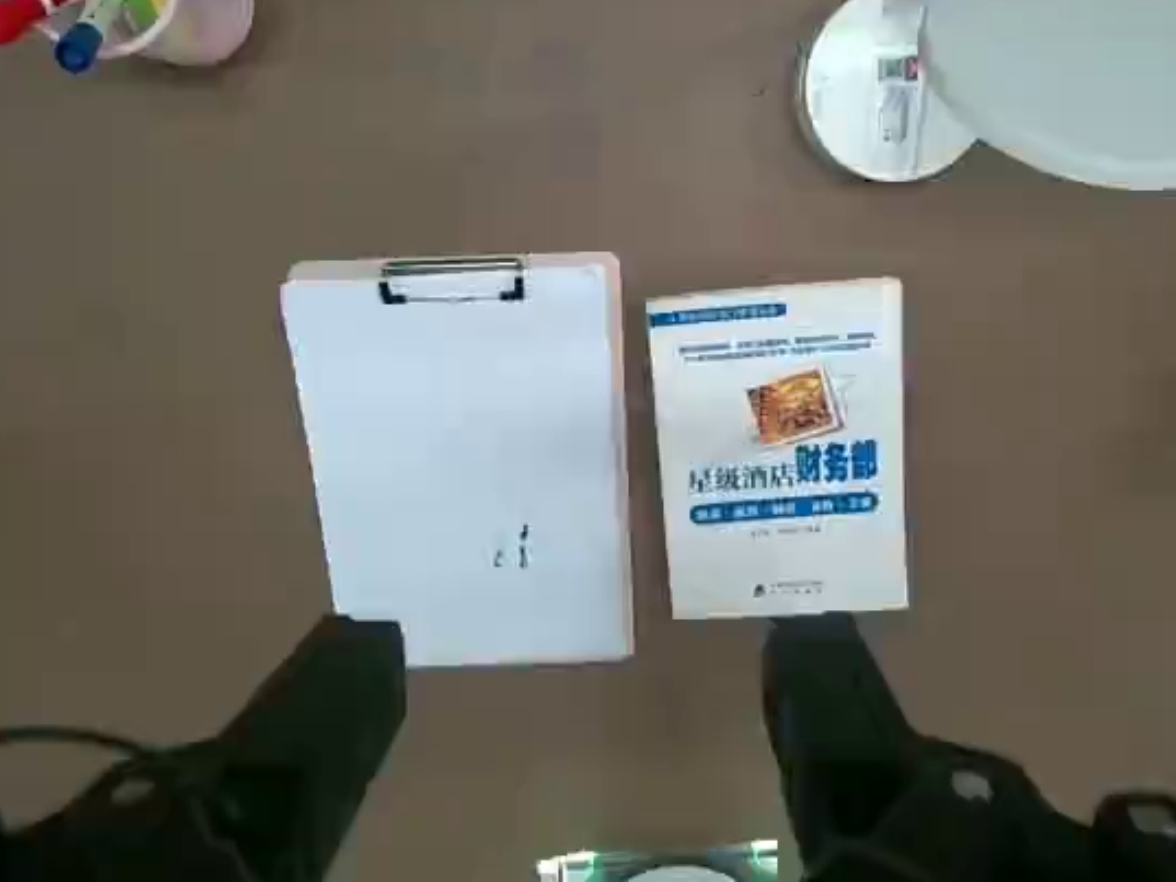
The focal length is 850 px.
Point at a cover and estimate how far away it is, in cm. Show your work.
Pixel: (780, 447)
Edges: (661, 457), (903, 442)
Span in pixels = √((903 − 661)² + (457 − 442)²) = 242 px
True span ≈ 16.9 cm
Distance from the camera = focal length × true span ÷ span in pixels = 850 × 16.9 ÷ 242 = 59.4 cm
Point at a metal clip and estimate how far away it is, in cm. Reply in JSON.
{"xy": [454, 268], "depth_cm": 56.4}
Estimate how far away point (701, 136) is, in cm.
54.7
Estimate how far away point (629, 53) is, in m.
0.53
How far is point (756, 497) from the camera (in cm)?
59.9
